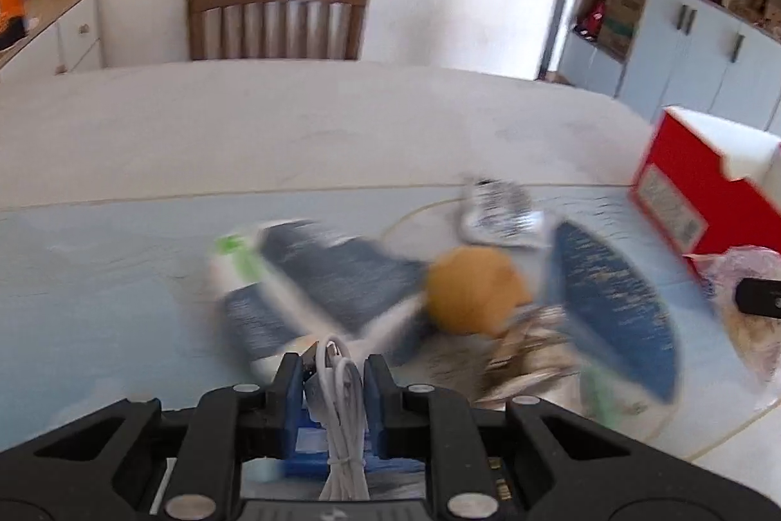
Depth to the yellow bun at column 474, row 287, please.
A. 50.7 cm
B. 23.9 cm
B. 23.9 cm
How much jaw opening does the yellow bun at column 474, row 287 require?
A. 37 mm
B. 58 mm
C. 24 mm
B. 58 mm
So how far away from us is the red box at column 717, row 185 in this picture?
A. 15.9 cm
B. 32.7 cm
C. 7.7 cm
B. 32.7 cm
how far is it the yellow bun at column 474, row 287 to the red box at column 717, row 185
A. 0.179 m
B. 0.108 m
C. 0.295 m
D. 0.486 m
C. 0.295 m
